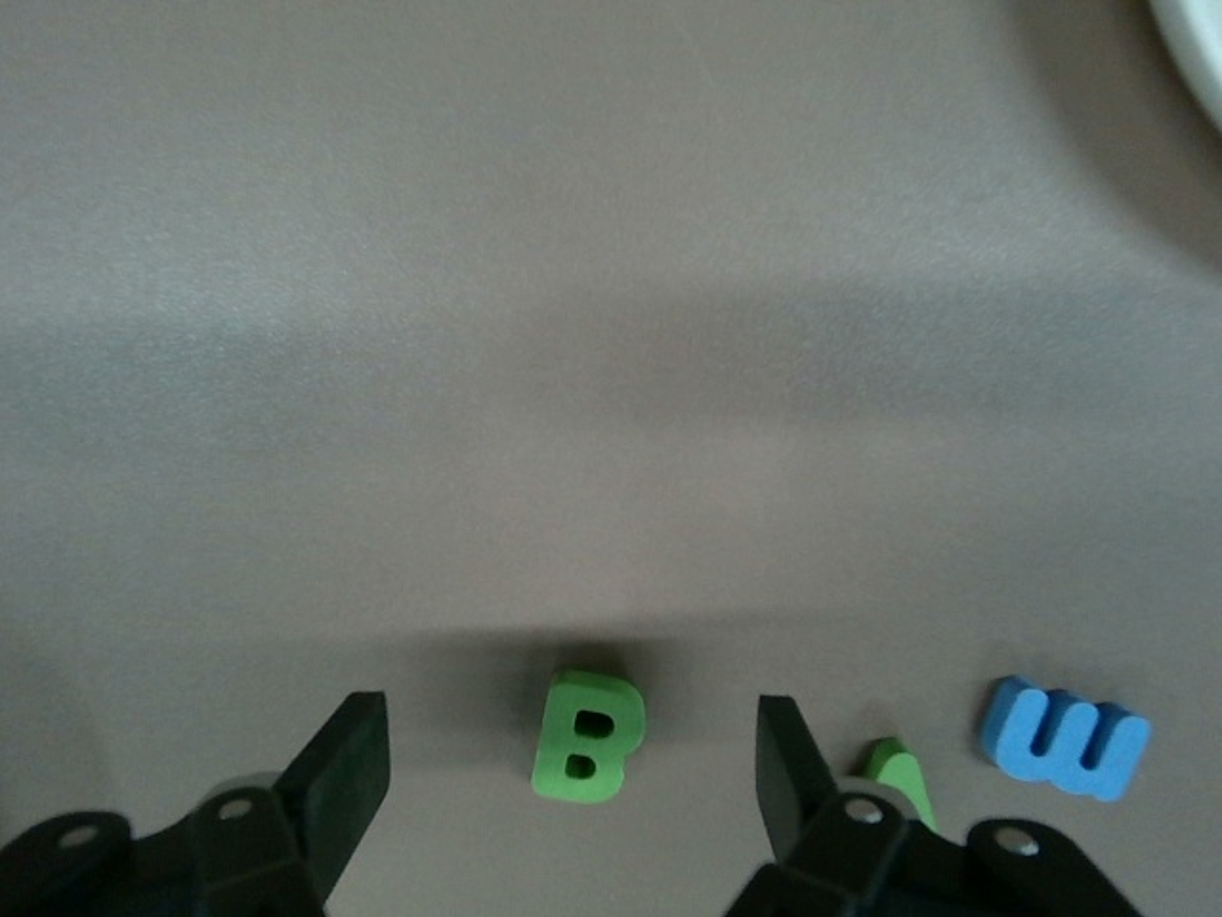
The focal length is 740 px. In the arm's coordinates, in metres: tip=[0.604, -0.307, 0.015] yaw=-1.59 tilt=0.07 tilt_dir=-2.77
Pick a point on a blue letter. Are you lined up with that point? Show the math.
Blue letter: at (1064, 740)
Going straight down, the gripper lands at: (572, 714)
Offset right in the picture ≈ 0.122 m
Offset up in the picture ≈ -0.012 m
Picture right, in the arm's axes = (cos(yaw), sin(yaw)) = (cos(-1.59), sin(-1.59)) = (-0.019, -1.000)
Picture up, in the arm's axes = (-sin(yaw), cos(yaw)) = (1.000, -0.019)
Move = offset right × picture right + offset up × picture up = 0.122 × (-0.019, -1.000) + (-0.012) × (1.000, -0.019) = (-0.014, -0.122) m
Goal = tip + move = (0.604, -0.307) + (-0.014, -0.122) = (0.590, -0.429) m
Distance to move = √((-0.014)² + (-0.122)²) = 0.123 m
Lined up (within 0.02 m)? 0.123 ≥ 0.02, so no
